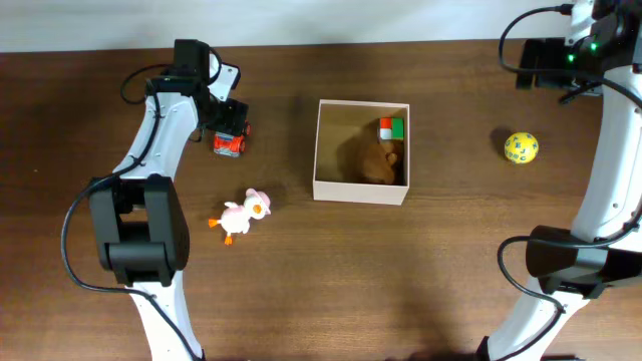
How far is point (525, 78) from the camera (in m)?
0.645
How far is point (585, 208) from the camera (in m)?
0.490
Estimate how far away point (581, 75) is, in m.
0.567
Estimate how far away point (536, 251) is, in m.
0.551
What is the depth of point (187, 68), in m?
0.737
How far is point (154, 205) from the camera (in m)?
0.521
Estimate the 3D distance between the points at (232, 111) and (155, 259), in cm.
38.5
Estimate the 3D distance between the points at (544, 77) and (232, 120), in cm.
52.5
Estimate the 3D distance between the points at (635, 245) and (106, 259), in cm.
57.3
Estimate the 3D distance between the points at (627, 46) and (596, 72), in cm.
9.8
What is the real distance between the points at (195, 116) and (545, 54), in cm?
49.6
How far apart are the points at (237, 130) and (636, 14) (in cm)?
64.0
